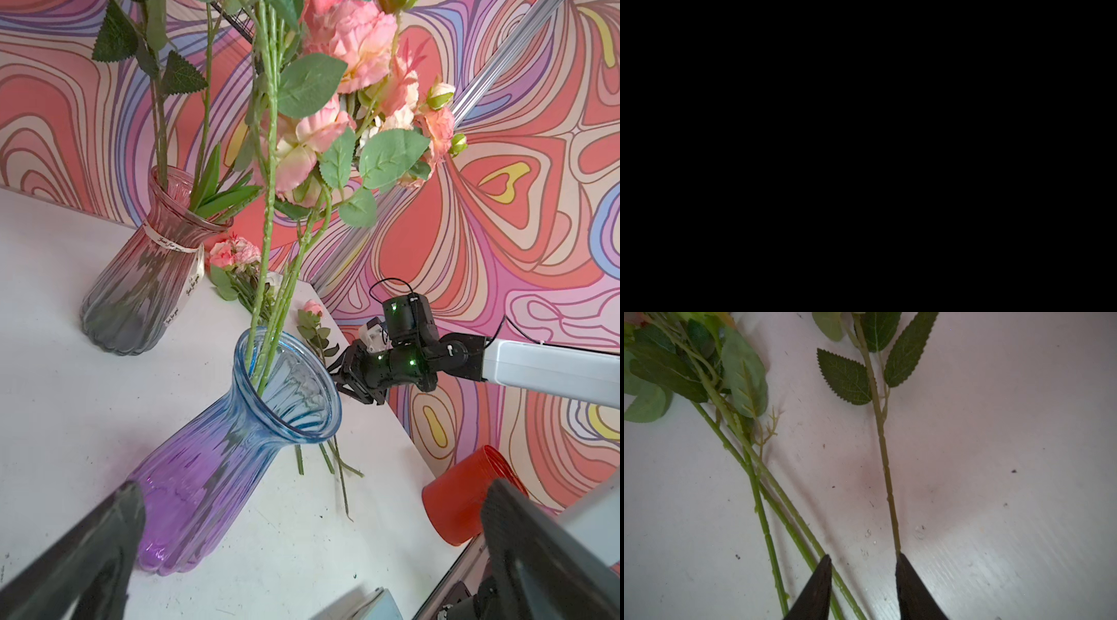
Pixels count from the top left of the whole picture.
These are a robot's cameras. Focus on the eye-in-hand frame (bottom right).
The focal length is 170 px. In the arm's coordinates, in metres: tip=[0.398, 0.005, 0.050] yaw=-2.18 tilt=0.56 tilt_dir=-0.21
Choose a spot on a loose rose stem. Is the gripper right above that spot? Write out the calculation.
Loose rose stem: pixel (887, 471)
Going straight down, the gripper lands at: (871, 537)
Error right in the picture: about 0.013 m
Error up in the picture: about 0.047 m
Picture right, in the arm's axes = (cos(yaw), sin(yaw)) = (cos(-2.18), sin(-2.18)) = (-0.572, -0.820)
Picture up, in the arm's axes = (-sin(yaw), cos(yaw)) = (0.820, -0.572)
Move = error right * picture right + error up * picture up = 0.013 * (-0.572, -0.820) + 0.047 * (0.820, -0.572) = (0.031, -0.038) m
Goal = tip + move = (0.398, 0.005) + (0.031, -0.038) = (0.429, -0.033) m
Length of the move = sqrt(0.031^2 + (-0.038)^2) = 0.049 m
Lined up (within 0.02 m)? 0.049 >= 0.02, so no
